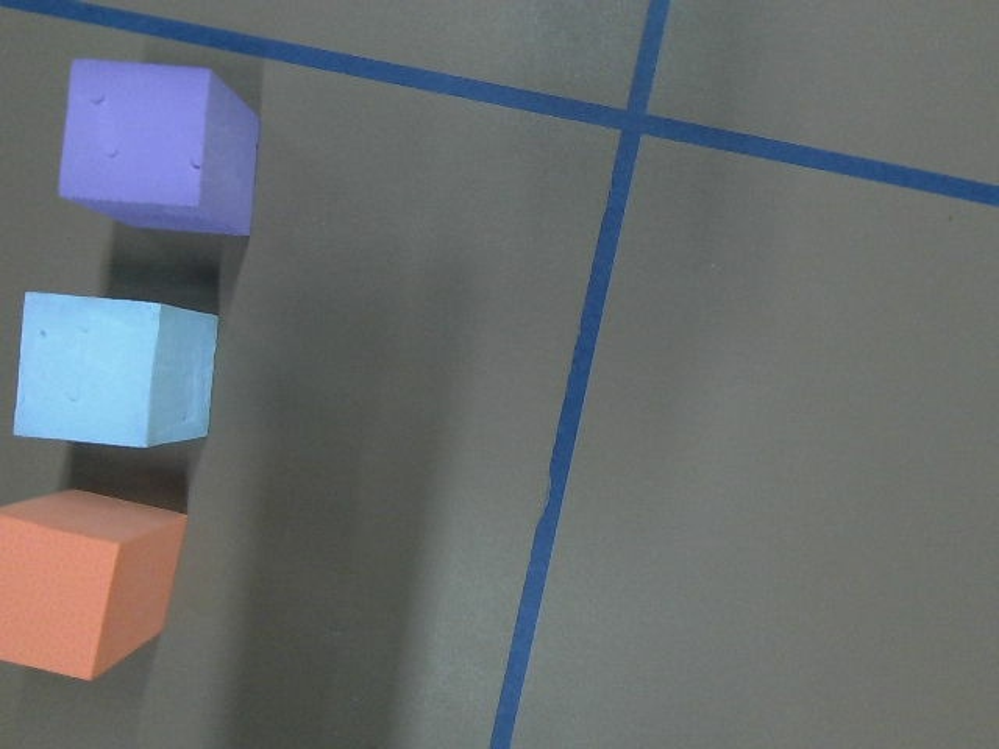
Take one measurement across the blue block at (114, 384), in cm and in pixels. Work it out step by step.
Physical size ≈ 6.2 cm
Edges: (109, 446), (122, 300)
Apparent size = sqrt((122 - 109)^2 + (446 - 300)^2) = 147 px
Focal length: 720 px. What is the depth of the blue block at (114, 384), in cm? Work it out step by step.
Distance from the camera = focal length * physical size / apparent size = 720 * 6.2 / 147 = 30.4 cm
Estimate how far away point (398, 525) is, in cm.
36.6
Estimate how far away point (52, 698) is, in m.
0.369
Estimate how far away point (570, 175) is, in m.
0.364
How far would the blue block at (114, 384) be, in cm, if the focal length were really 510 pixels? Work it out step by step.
Distance from the camera = focal length * physical size / apparent size = 510 * 6.2 / 147 = 21.5 cm
